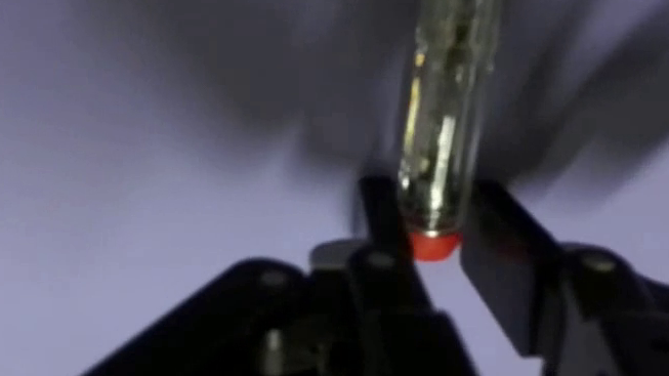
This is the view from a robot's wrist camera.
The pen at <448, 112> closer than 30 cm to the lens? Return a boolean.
True
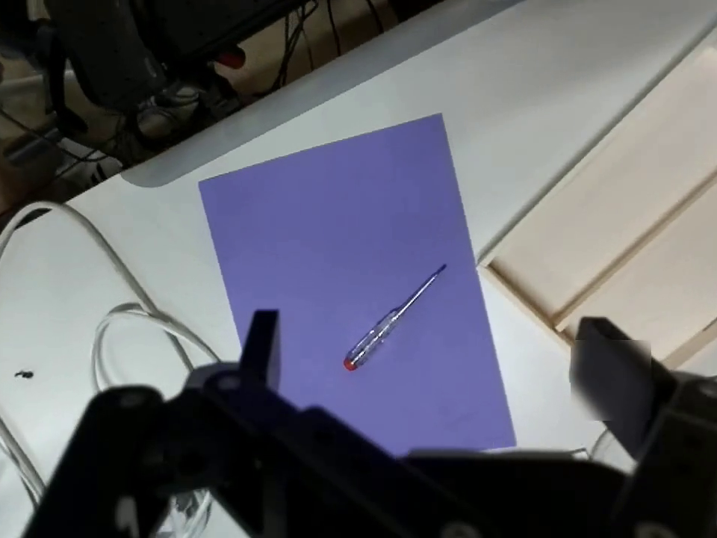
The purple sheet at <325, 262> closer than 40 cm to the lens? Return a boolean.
False
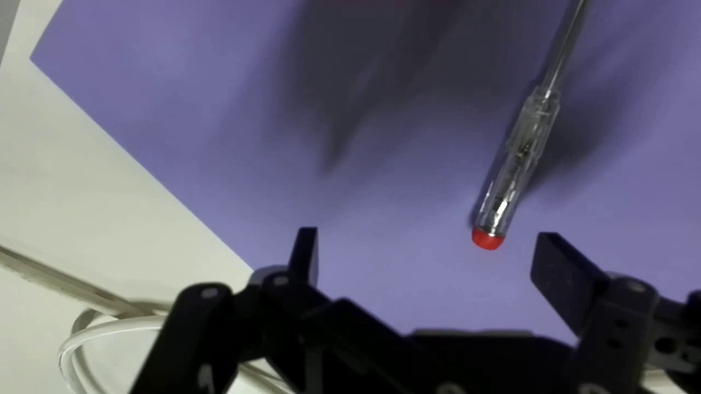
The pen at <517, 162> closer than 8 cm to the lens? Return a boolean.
False
